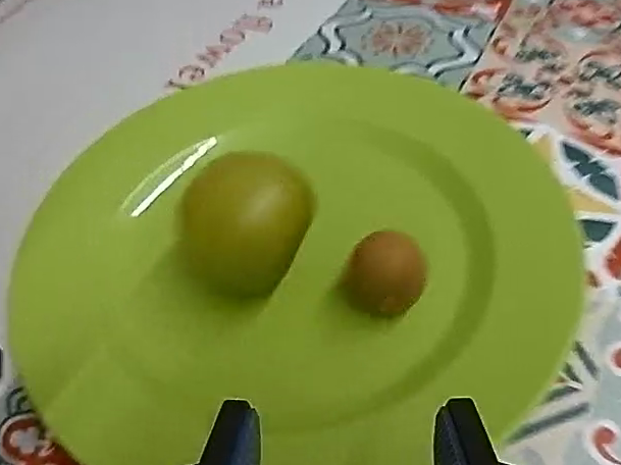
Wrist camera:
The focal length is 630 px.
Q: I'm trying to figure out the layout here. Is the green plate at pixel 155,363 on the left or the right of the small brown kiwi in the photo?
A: Left.
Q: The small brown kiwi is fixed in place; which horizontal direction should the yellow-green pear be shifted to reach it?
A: Right.
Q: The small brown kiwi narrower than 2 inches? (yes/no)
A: Yes.
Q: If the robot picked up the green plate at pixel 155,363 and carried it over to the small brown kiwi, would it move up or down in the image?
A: Up.
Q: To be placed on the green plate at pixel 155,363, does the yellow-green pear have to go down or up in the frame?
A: Down.
